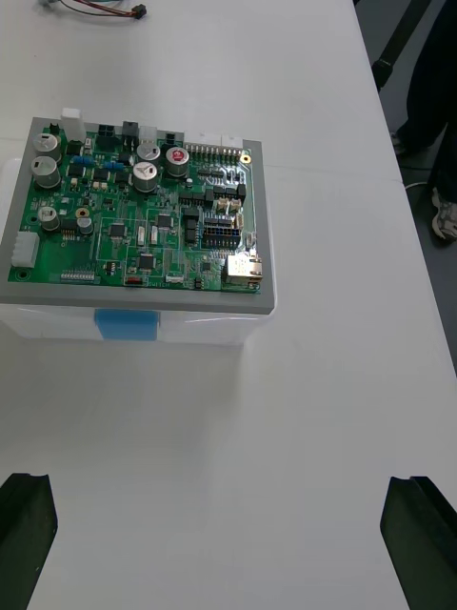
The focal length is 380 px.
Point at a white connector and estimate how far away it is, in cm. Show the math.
Position in the image: (26, 249)
Edges: (22, 267), (29, 231)
Size in pixels = sqrt((29 - 22)^2 + (267 - 231)^2) = 37 px
True size ≈ 2.5 cm
Depth = focal length * true size / size in pixels = 380 * 2.5 / 37 = 25.7 cm
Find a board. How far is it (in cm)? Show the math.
Position in the image: (166, 253)
Edges: (25, 204), (254, 215)
Size in pixels = sqrt((254 - 25)^2 + (215 - 204)^2) = 229 px
True size ≈ 17.0 cm
Depth = focal length * true size / size in pixels = 380 * 17.0 / 229 = 28.2 cm
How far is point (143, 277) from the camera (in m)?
0.261
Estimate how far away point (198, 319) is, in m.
0.305
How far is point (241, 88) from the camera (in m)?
0.579
